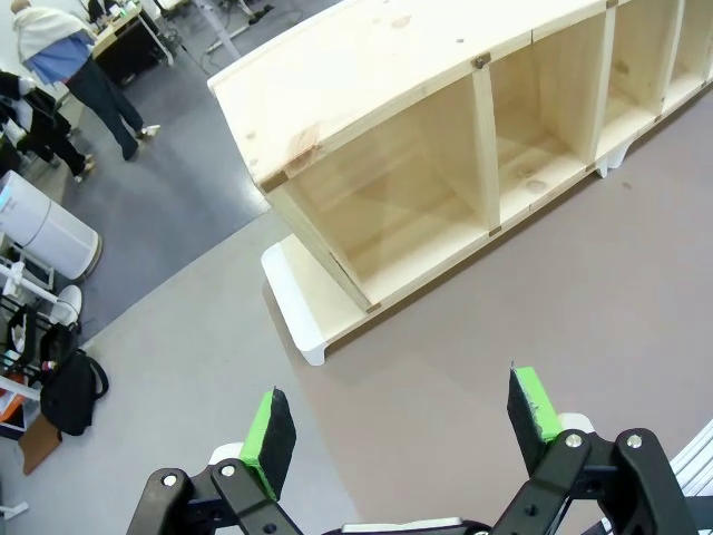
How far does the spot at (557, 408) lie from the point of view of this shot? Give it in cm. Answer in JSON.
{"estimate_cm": 44.6}
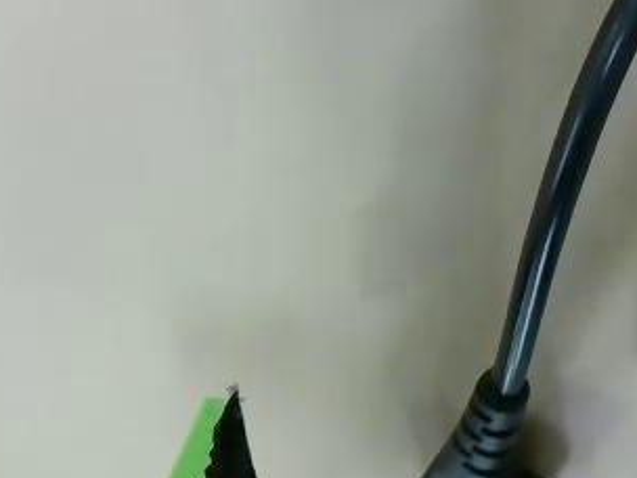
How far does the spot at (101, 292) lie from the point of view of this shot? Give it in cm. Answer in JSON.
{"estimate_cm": 19.6}
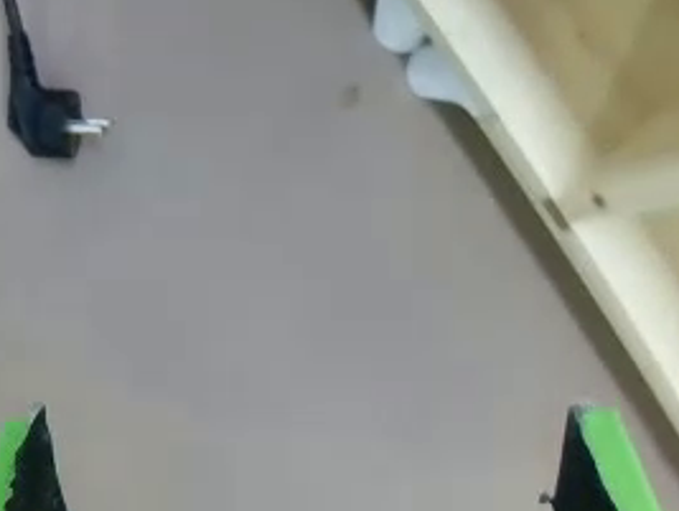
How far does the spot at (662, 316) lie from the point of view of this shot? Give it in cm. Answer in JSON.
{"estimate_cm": 50.3}
